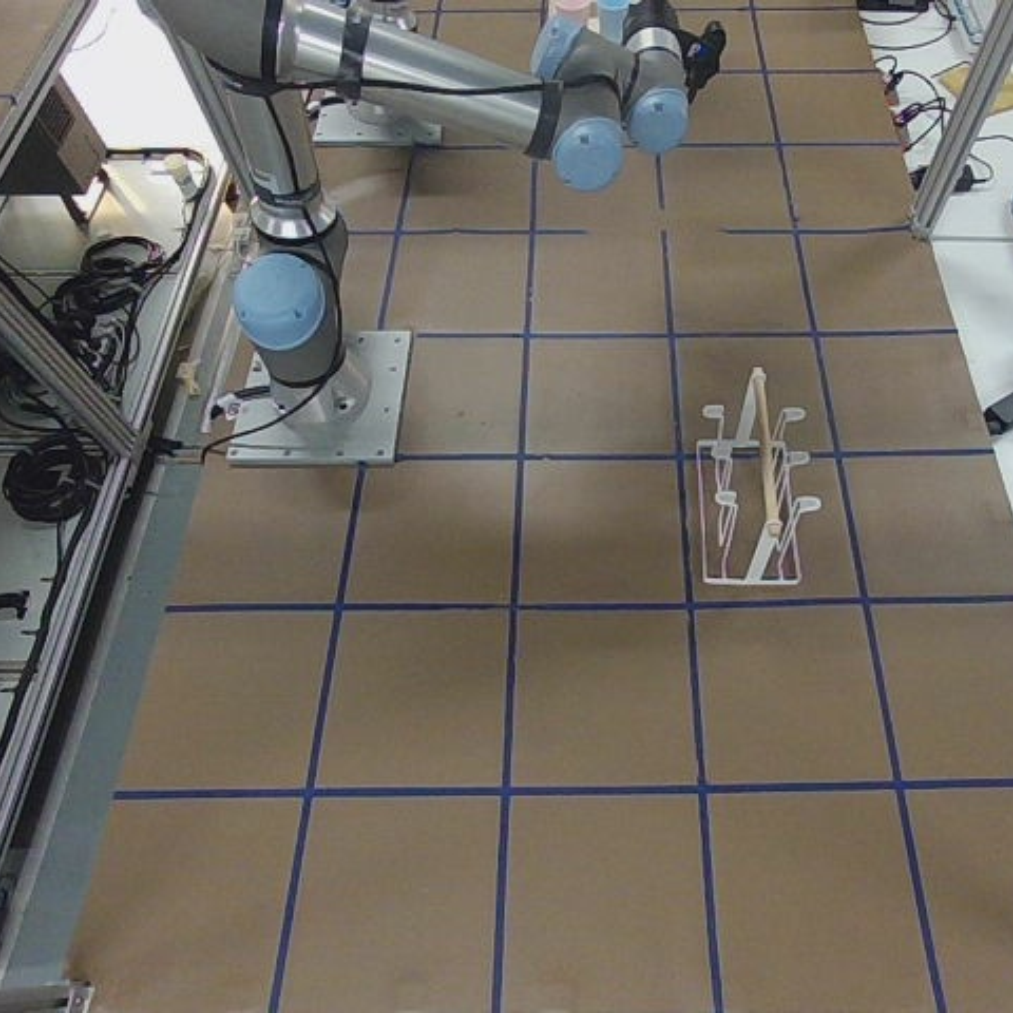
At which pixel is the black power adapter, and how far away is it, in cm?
(997, 416), 127.4 cm
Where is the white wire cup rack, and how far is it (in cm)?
(750, 509), 113.2 cm
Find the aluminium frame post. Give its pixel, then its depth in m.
(1007, 43), 1.098 m
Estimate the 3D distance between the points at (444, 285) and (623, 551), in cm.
59.6
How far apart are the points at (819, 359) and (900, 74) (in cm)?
90.1
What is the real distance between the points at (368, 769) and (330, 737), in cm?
6.7
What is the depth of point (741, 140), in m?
1.551
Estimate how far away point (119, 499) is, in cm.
192.5
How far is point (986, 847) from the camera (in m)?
0.908
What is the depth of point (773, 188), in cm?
147.2
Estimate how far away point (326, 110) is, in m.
1.572
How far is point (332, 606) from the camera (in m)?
1.064
